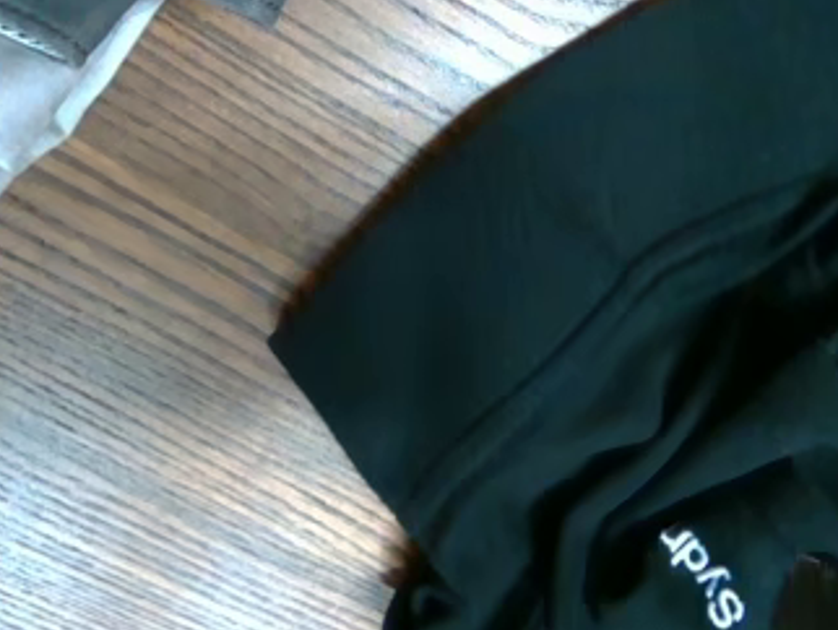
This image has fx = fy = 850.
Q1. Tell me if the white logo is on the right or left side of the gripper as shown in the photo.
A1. right

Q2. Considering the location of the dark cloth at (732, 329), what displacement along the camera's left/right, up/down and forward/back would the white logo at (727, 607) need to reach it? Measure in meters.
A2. right: 0.006, then up: 0.066, then forward: 0.011

